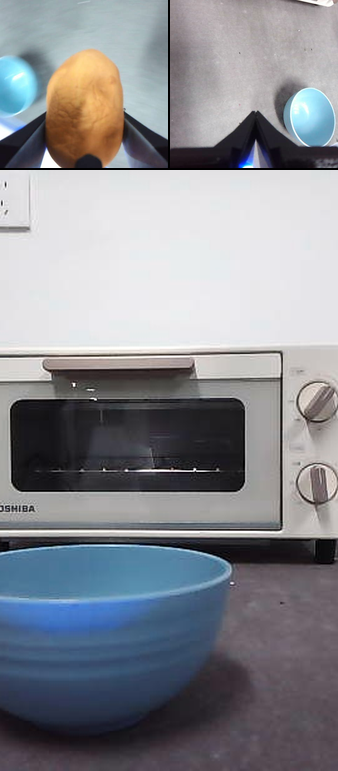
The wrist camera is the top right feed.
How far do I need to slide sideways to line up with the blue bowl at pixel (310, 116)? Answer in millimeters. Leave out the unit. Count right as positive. +129
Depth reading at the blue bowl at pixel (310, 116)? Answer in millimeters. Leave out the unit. 374
